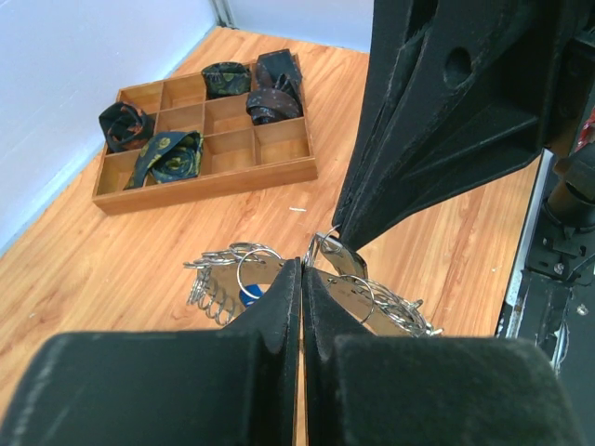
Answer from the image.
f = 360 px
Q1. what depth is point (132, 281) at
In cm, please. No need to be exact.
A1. Estimated at 52cm.

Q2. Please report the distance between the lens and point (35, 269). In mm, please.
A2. Depth: 557mm.

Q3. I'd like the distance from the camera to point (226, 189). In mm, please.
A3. The depth is 563mm.

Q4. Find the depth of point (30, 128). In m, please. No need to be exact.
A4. About 0.58m.

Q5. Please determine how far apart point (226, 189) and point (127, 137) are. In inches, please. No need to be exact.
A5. About 8in, straight-line.

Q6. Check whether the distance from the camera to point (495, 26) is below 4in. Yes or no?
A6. Yes

